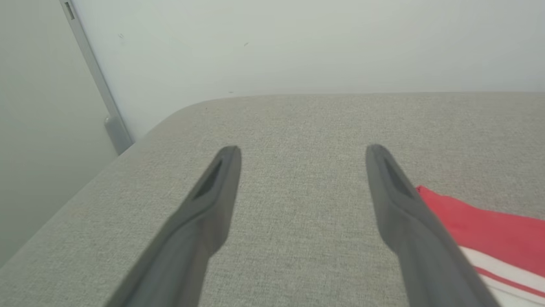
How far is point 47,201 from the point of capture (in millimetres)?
758

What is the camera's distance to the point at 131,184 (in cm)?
38.3

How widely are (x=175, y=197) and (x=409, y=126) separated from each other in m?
0.272

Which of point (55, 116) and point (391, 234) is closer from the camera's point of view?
point (391, 234)

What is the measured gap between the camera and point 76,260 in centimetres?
30.0

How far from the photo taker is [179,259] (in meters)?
0.073

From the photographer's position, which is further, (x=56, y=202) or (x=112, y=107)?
(x=112, y=107)

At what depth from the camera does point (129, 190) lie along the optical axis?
0.372m

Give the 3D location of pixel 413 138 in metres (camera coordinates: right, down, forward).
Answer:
(0.158, -0.017, 0.340)

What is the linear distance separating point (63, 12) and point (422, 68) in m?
0.795

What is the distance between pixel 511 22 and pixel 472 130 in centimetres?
32.2

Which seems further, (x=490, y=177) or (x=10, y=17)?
(x=10, y=17)

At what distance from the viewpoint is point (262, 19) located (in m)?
0.639

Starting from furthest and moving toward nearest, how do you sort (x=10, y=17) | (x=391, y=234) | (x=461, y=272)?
(x=10, y=17), (x=391, y=234), (x=461, y=272)

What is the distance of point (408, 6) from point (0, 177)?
0.830 metres

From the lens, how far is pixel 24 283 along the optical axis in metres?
0.296

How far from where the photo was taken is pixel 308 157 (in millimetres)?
347

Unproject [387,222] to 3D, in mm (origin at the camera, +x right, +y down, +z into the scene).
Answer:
(30, 18, 82)

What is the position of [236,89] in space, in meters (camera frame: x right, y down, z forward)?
(-0.083, -0.151, 0.754)

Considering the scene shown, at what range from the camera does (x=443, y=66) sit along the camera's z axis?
1.865 feet

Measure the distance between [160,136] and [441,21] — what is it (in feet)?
1.689

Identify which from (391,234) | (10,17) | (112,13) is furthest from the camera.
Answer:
(112,13)

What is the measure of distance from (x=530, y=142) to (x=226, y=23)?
58.5 centimetres
